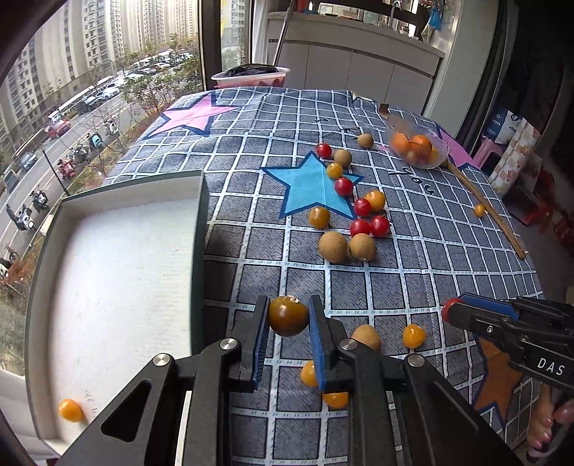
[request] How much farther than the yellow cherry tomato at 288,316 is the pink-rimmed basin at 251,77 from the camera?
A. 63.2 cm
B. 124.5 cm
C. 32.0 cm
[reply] A
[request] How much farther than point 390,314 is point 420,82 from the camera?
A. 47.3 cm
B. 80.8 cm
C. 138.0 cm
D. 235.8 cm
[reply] B
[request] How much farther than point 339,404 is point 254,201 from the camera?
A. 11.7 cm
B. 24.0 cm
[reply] A
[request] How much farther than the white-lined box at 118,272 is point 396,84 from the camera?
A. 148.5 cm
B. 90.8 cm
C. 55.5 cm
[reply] B
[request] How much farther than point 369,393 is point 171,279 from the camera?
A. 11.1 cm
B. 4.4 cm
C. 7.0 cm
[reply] A
